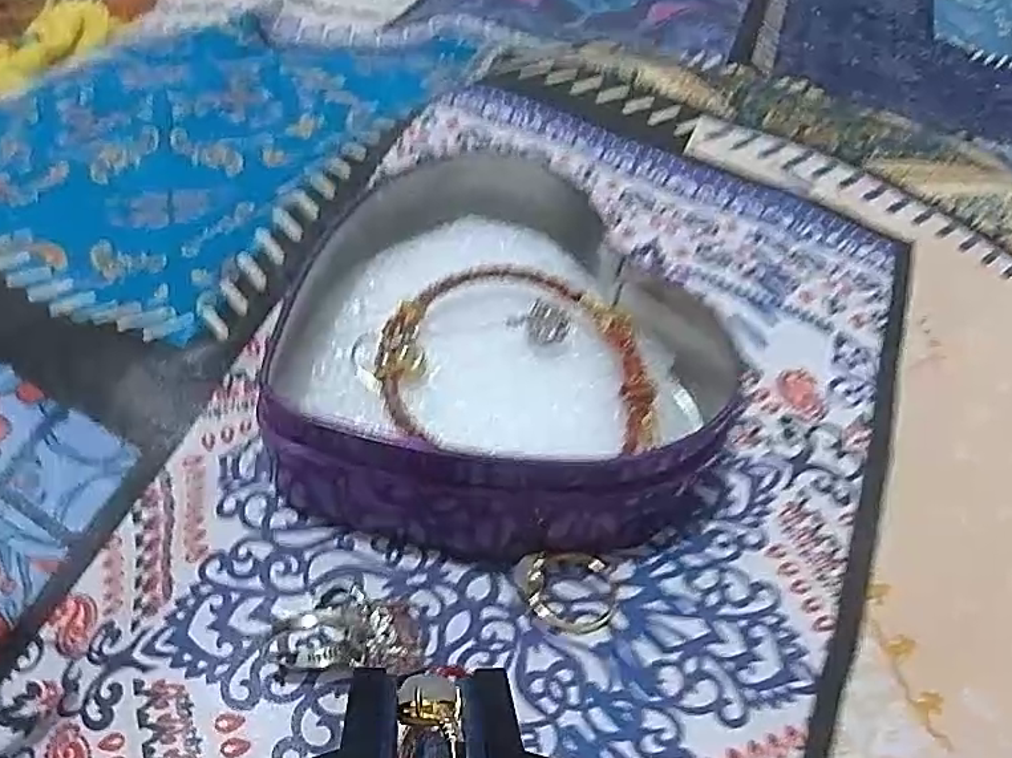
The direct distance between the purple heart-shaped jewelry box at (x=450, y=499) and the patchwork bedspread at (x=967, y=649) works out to 126 millimetres.
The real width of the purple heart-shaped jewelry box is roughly 96 millimetres.
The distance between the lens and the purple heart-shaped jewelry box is 158 millimetres.
